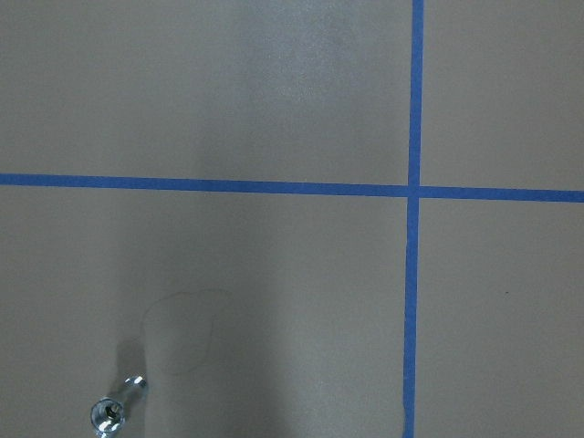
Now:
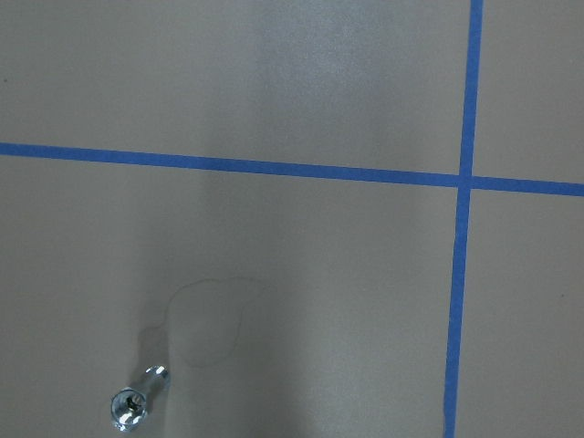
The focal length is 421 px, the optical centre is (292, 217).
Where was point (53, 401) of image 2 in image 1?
[37, 415]
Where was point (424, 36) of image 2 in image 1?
[371, 60]
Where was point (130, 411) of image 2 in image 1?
[109, 419]
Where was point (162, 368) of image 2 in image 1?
[140, 378]
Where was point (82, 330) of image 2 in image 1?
[63, 346]
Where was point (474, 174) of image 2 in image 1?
[421, 184]
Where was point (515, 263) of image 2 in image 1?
[462, 264]
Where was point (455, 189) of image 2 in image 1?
[405, 198]
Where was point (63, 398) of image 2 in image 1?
[47, 411]
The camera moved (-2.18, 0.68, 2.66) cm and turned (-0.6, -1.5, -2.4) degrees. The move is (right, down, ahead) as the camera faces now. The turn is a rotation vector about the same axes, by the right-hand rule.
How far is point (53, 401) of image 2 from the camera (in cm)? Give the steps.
Match in image 1: (37, 415)
Lens distortion: small
With the camera's turn undone = (37, 415) rotated by (0.6, 1.5, 2.4) degrees = (45, 396)
Shift in x = 45 - 53 = -8 px, too small to triangulate
Estimated depth ≈ 33.9 cm
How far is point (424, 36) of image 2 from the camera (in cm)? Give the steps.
Match in image 1: (371, 60)
Lens distortion: small
With the camera's turn undone = (371, 60) rotated by (0.6, 1.5, 2.4) degrees = (389, 58)
Shift in x = 389 - 424 = -35 px
Pixels from centre = 389 - 292 = 97 px
Depth = (focal length * move right - pixels from centre * move ahead) / shift = (421 * (-2.18) - 97 * 2.66) / (-35) = (-917.78 - 258.02) / (-35) = -1175.8 / (-35) = 33.6 cm
